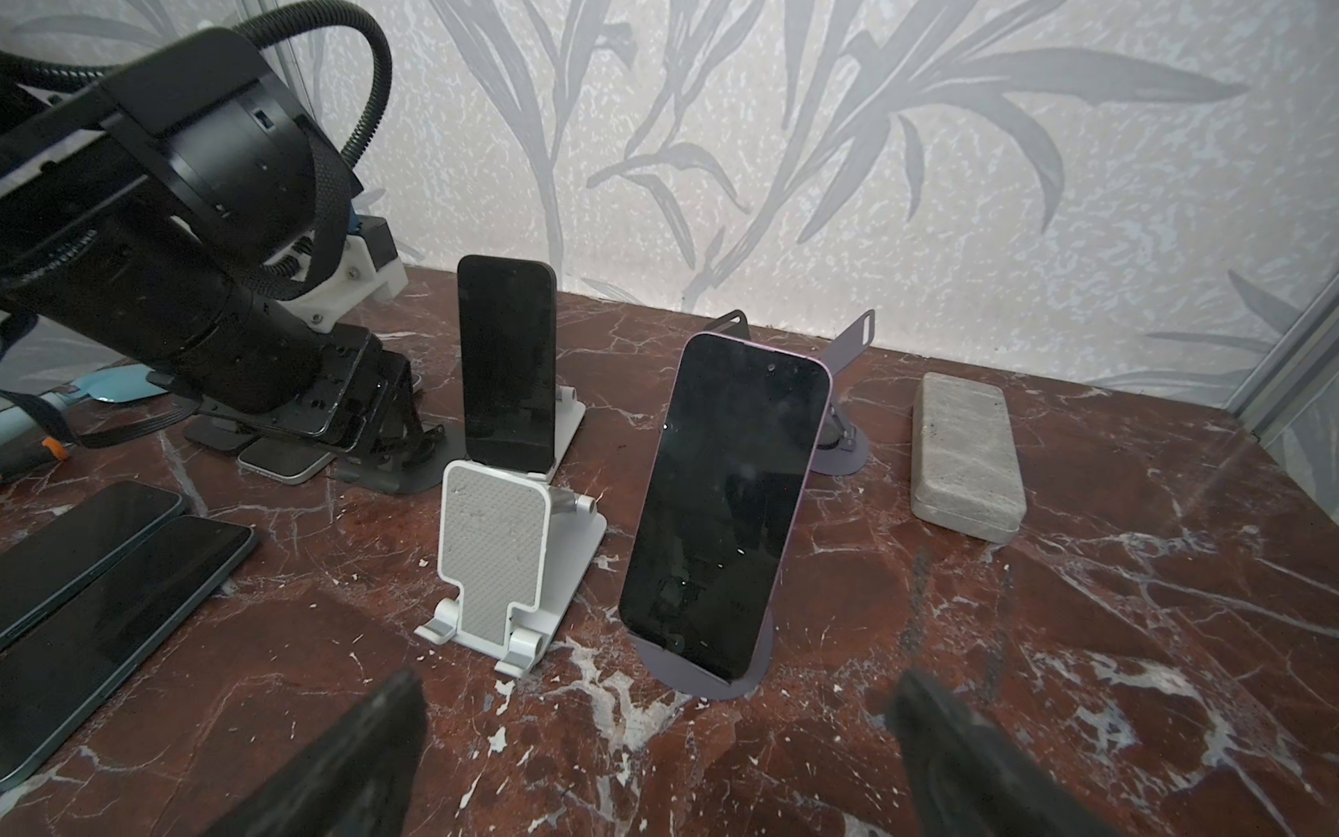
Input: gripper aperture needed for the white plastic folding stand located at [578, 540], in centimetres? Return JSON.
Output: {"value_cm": 8.3}
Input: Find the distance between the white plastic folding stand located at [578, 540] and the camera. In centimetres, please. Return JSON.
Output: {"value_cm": 32.3}
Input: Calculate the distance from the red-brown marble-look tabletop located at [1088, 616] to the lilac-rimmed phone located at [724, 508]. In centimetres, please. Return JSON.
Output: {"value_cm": 26.5}
